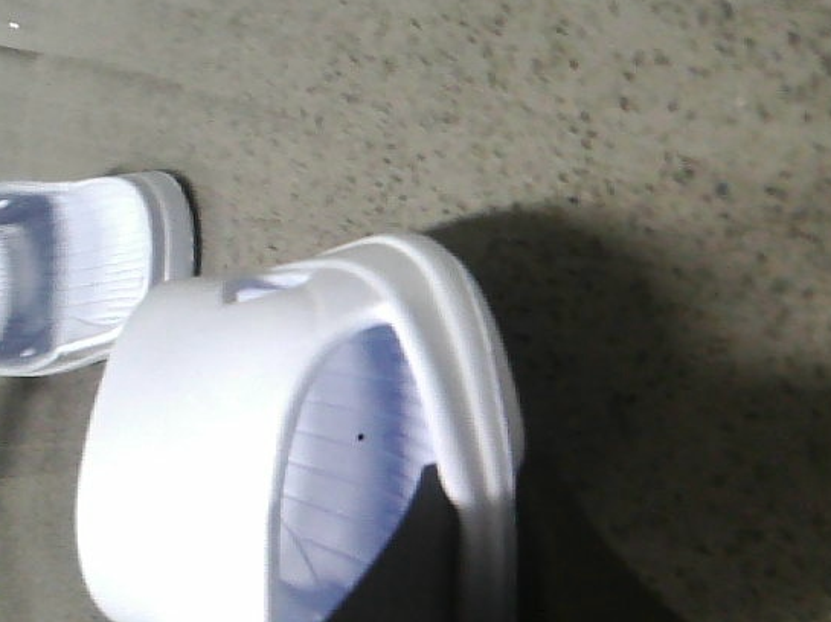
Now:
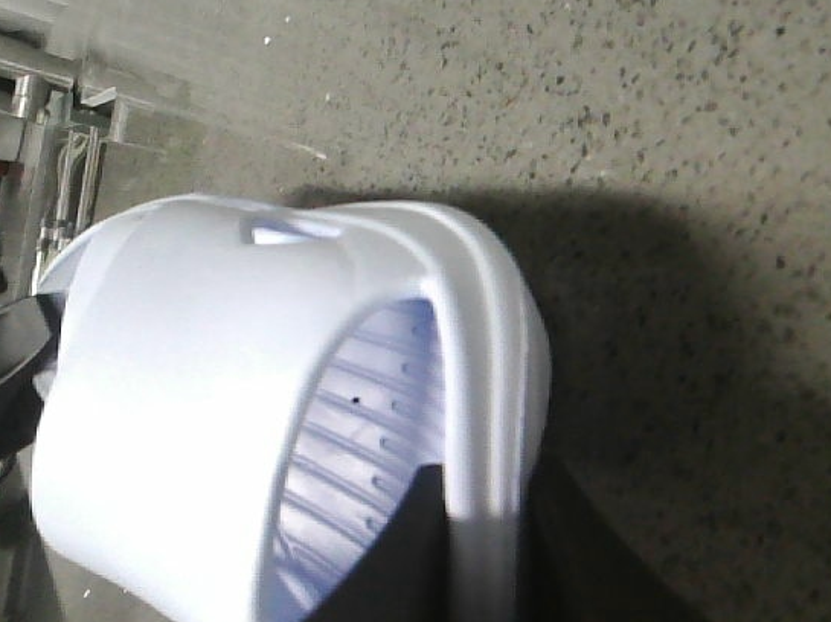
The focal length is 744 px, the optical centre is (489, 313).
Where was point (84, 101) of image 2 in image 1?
out of view
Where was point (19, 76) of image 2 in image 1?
out of view
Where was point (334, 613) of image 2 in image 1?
on the gripper
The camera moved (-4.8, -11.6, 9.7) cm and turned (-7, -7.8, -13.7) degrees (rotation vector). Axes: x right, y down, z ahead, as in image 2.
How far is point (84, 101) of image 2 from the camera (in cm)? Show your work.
In image 1: out of view, so can't triangulate
Depth by eye ≈ 90.9 cm
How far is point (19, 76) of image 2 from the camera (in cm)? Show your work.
In image 1: out of view, so can't triangulate
Depth by eye ≈ 92.5 cm
